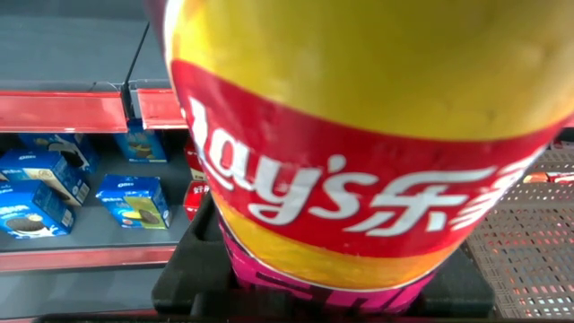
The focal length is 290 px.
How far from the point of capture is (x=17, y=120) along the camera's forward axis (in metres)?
0.25

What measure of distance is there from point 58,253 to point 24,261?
0.04m

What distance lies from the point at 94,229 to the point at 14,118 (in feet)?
0.79

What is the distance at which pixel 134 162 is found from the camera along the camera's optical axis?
49.5 centimetres

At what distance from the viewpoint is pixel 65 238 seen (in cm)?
42.3

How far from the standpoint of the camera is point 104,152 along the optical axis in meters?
0.50

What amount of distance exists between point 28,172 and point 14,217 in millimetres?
61

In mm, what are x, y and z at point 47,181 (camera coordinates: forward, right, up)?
(383, -314, -28)

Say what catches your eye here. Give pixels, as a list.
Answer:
- cart (530, 251)
- yellow-and-pink can (359, 107)

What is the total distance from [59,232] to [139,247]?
11.1cm

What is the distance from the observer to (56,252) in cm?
41.5

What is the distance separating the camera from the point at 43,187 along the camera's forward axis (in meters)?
0.38

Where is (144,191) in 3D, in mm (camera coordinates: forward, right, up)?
(389, -188, -41)

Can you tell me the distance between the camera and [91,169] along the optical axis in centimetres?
46.9

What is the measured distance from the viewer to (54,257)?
41.4 centimetres
